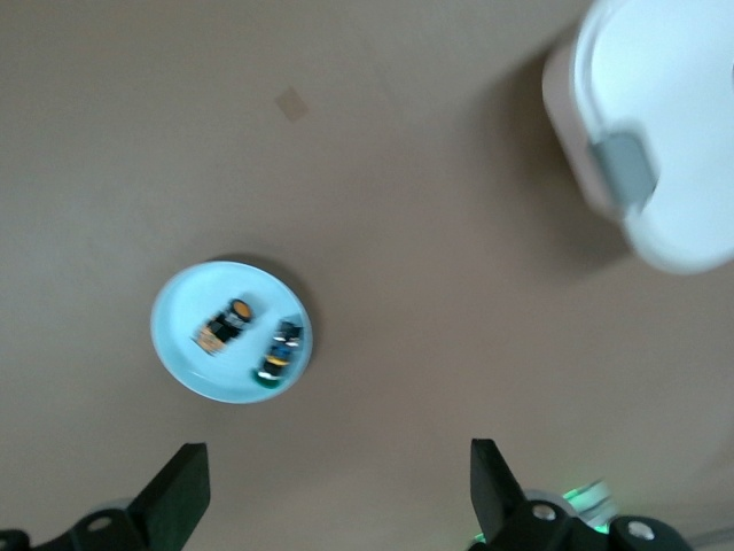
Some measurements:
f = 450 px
Tell me if the surface at <494, 383> is nearer to the camera than 100cm.
[A] Yes
[B] No
[A] Yes
Measure how far the surface at <494, 383> and the surface at <270, 421> are from each other.
[A] 58.3cm
[B] 29.9cm
[B] 29.9cm
Estimate how far from the lens the surface at <400, 171> is.
[A] 77.3cm
[B] 48.8cm
[B] 48.8cm
Estimate the distance between the camera and the surface at <391, 519>.
[A] 106.2cm
[B] 175.3cm
[C] 64.3cm
[D] 39.0cm
[C] 64.3cm
